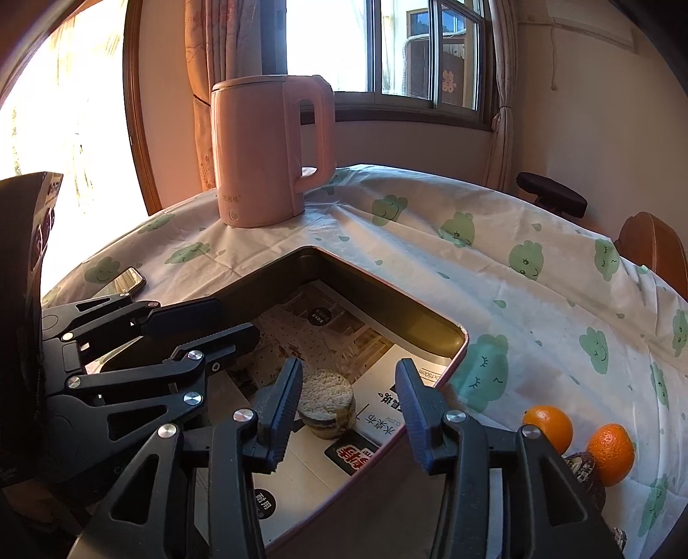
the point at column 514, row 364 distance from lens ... 17 cm.
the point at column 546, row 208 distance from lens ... 143 cm.
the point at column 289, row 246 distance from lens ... 30 cm.
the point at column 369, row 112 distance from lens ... 108 cm.
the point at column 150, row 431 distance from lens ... 6 cm.
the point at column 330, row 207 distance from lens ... 37 cm.
